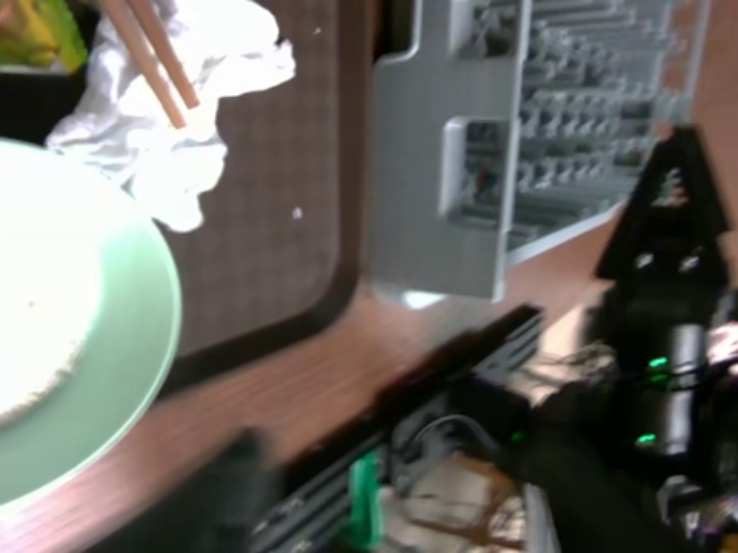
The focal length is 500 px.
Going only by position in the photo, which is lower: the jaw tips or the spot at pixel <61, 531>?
The spot at pixel <61, 531>
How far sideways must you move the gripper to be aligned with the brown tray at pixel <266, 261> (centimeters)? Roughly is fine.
7 cm to the left
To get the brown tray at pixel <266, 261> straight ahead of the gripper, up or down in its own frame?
Down
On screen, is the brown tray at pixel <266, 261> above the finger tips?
Yes
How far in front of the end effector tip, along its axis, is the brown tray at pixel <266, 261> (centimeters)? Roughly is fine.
About 19 cm
